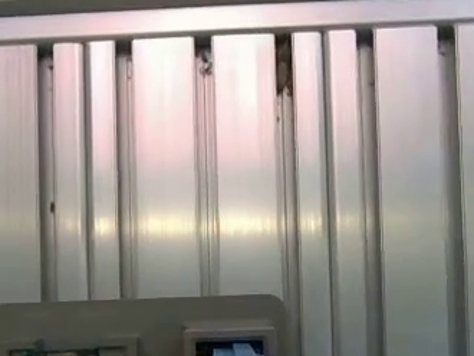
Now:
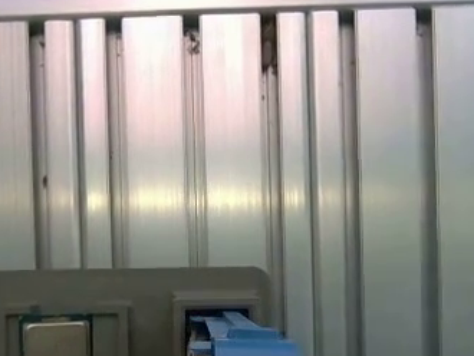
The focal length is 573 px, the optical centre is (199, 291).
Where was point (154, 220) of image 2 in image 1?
[164, 249]
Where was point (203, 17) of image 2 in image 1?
[215, 38]
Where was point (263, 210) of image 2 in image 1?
[278, 236]
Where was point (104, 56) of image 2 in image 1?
[113, 79]
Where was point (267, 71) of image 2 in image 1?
[282, 92]
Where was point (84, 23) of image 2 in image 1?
[93, 46]
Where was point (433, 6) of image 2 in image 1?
[455, 24]
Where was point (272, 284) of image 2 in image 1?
[288, 313]
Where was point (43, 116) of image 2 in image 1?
[51, 142]
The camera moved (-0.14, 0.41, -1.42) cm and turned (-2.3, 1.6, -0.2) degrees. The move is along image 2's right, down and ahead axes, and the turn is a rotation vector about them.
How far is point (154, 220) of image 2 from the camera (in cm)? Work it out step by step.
Same point in image 1: (164, 249)
Lens distortion: small
Without the rotation = (164, 249) rotated by (2.3, -1.6, 0.2) degrees = (148, 226)
Shift in x = 148 - 154 = -6 px, too small to triangulate
Depth by eye ≈ 29.5 cm
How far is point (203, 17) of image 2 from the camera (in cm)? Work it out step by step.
Same point in image 1: (215, 38)
Lens distortion: small
Without the rotation = (215, 38) rotated by (2.3, -1.6, 0.2) degrees = (200, 10)
Shift in y = 10 - 17 = -7 px, too small to triangulate
Depth by eye ≈ 29.2 cm
